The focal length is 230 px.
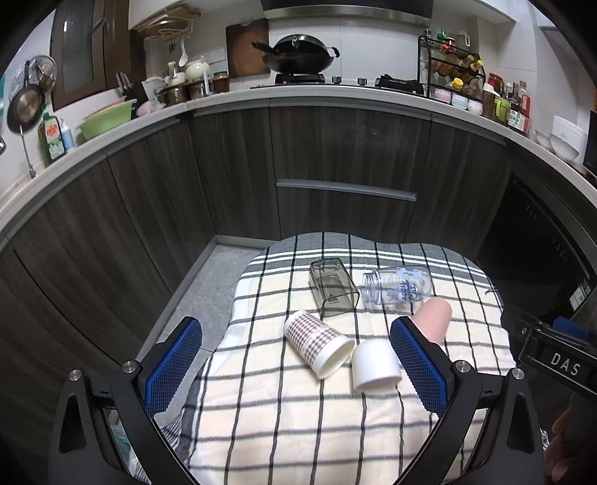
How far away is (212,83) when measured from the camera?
0.983 metres

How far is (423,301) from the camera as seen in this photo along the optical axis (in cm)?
39.7

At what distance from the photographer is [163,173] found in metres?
0.749

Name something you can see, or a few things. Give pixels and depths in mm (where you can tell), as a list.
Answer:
- checked cloth [291, 418]: 260 mm
- drawer handle [344, 190]: 888 mm
- white cup [375, 366]: 258 mm
- wok [298, 55]
- smoky square cup [333, 287]: 390 mm
- clear printed cup [397, 289]

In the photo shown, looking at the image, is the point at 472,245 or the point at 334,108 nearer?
the point at 334,108

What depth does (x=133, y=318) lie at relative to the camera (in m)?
0.675

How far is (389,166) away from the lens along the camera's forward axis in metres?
0.775

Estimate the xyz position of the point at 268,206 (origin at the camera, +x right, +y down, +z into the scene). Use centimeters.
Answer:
(-12.4, -21.6, 103.2)

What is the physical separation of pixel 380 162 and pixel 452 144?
1.007 ft

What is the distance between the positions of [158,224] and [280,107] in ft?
2.098

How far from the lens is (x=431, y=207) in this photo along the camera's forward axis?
834 mm

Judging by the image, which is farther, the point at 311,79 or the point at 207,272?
the point at 207,272

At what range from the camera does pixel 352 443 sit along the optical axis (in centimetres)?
22.5

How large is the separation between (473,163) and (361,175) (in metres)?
0.478

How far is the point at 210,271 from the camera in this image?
3.775 ft

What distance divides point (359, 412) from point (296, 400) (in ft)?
0.303

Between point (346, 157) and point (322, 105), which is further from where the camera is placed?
point (346, 157)

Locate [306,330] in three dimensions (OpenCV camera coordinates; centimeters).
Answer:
(1.5, 10.7, 30.9)
